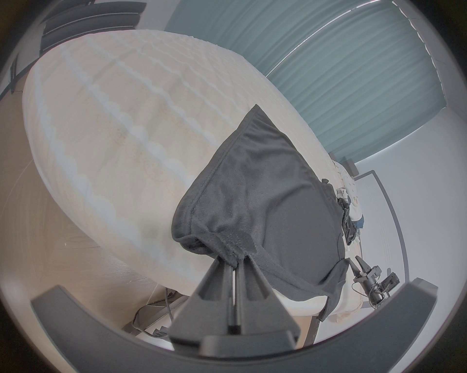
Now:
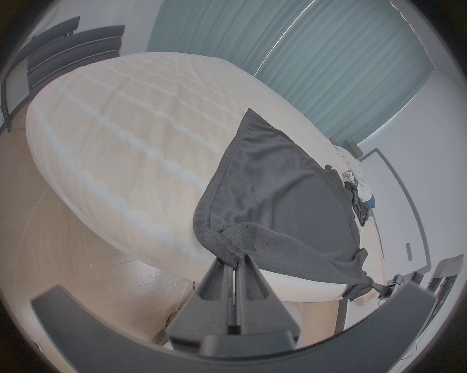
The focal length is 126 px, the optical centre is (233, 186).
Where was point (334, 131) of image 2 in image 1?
[335, 147]
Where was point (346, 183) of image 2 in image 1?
[339, 199]
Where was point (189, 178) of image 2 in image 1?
[172, 168]
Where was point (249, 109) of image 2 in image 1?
[256, 105]
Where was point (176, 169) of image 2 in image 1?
[159, 154]
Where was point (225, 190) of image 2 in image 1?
[213, 189]
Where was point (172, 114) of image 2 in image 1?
[170, 93]
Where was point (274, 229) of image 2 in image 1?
[263, 242]
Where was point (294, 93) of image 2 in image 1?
[302, 102]
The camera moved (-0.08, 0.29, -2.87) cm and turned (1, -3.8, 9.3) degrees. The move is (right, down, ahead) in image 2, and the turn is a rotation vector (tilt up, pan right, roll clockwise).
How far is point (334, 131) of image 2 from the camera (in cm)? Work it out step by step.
Match in image 1: (335, 147)
Lens distortion: too large to triangulate
Depth by eye ≈ 136.5 cm
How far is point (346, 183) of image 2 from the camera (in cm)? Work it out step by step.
Match in image 1: (339, 199)
Lens distortion: too large to triangulate
Depth by eye ≈ 58.1 cm
